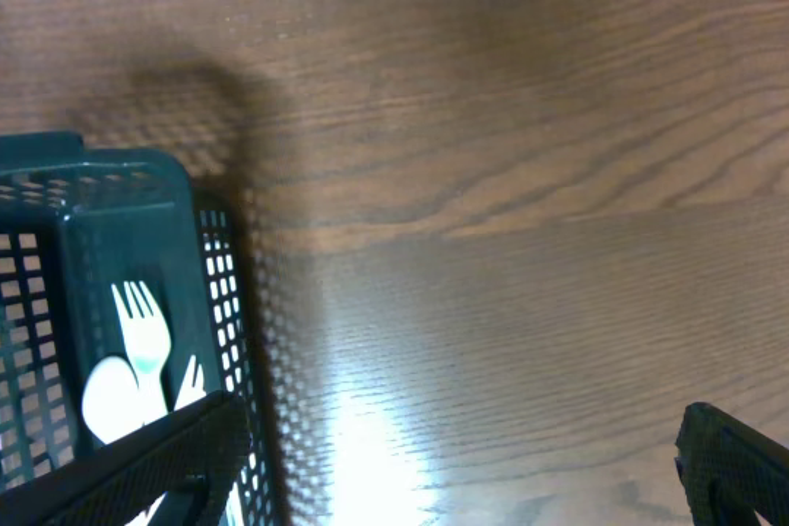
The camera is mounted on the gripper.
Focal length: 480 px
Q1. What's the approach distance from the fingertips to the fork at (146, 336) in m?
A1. 0.162 m

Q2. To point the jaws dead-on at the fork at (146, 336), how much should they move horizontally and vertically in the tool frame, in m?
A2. left: 0.186 m / down: 0.085 m

